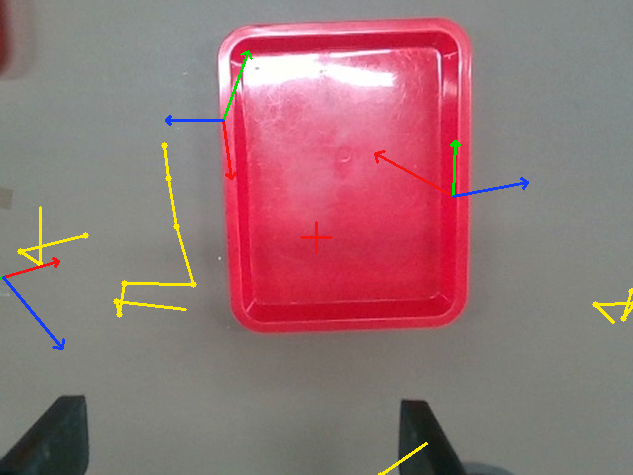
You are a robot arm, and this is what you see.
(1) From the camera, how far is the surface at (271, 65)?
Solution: 572 mm.
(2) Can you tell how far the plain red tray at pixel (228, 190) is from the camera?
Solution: 568 mm.
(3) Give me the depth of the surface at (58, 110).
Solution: 572 mm.
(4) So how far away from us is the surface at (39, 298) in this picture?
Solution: 613 mm.
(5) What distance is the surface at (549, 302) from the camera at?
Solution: 642 mm.
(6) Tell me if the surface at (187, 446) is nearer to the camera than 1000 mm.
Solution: Yes.
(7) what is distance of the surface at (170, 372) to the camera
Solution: 638 mm.
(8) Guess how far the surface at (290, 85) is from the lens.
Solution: 577 mm.
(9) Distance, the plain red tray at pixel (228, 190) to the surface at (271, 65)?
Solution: 145 mm.
